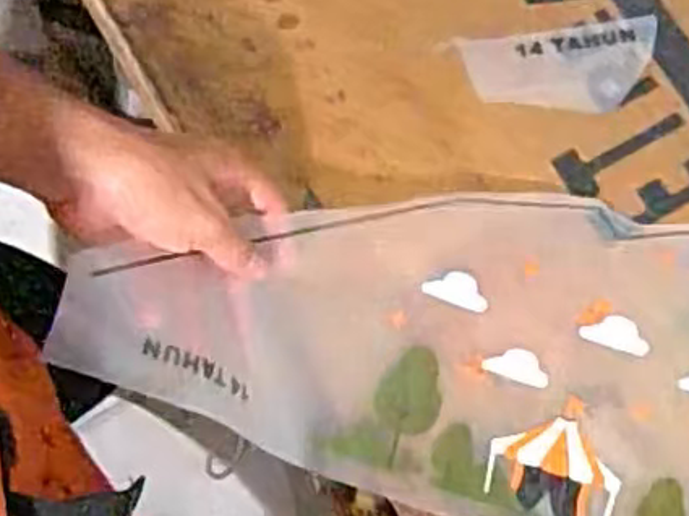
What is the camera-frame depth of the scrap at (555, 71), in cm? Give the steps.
Edges: (461, 66), (656, 39)
True span parallel to the image plane ≈ 12.4 cm
Span in pixels = √((656 − 461)² + (66 − 39)²) = 197 px
Focal length ≈ 1020 px
Distance from the camera = focal length × true span / span in pixels = 1020 × 12.4 / 197 = 64.2 cm
